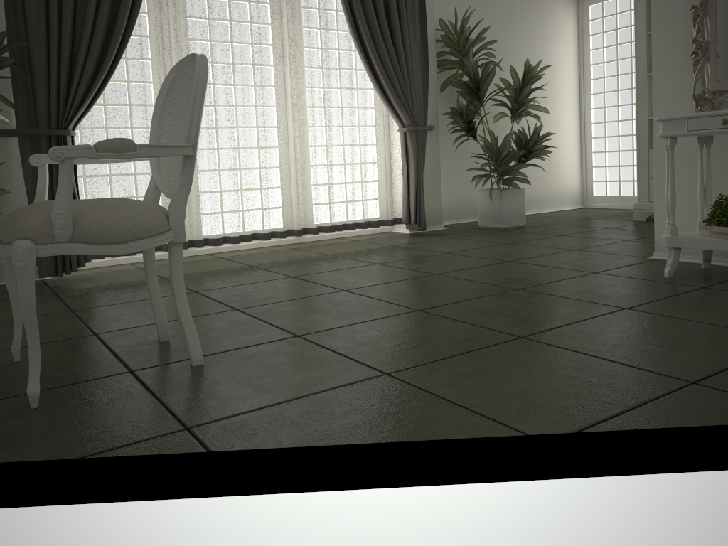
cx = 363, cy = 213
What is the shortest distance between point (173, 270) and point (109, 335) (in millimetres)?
713

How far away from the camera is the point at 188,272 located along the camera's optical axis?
13.4 feet

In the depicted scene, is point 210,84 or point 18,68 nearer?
point 18,68

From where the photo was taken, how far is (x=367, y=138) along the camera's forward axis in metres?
5.45

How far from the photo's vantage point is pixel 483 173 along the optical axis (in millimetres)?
6647

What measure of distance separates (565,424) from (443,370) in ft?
1.62

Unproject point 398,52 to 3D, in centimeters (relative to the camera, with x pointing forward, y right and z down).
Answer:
(529, 29, -136)

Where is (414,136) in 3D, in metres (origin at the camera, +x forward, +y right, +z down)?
(5.34, 0.43, -0.65)

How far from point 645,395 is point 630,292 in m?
1.31

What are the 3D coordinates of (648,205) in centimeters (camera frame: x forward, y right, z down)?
(573, 260, -8)

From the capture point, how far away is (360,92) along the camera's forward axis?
5.31 m

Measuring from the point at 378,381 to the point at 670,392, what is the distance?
0.79 m

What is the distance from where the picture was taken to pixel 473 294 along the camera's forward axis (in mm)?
2974

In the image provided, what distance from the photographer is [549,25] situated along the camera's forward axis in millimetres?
7126

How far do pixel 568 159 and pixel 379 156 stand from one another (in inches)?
116

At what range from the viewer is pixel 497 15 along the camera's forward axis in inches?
263

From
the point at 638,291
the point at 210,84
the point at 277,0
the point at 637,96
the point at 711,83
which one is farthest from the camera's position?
the point at 637,96

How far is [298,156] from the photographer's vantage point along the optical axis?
4992mm

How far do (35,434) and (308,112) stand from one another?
3745 millimetres

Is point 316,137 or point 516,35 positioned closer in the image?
point 316,137

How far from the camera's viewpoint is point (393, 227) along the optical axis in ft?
19.5

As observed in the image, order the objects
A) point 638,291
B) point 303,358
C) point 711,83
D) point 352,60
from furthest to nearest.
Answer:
point 352,60 > point 711,83 > point 638,291 > point 303,358

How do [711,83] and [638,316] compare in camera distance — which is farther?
[711,83]
